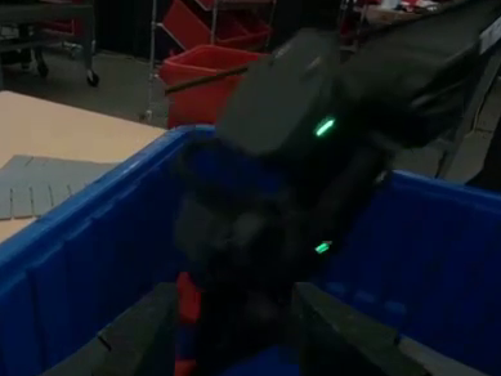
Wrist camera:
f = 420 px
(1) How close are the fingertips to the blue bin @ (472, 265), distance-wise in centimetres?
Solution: 33.9
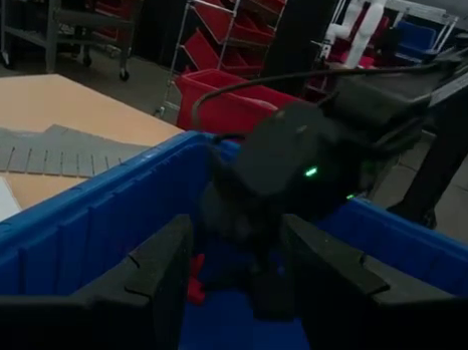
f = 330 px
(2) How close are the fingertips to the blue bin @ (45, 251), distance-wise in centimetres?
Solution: 17.0
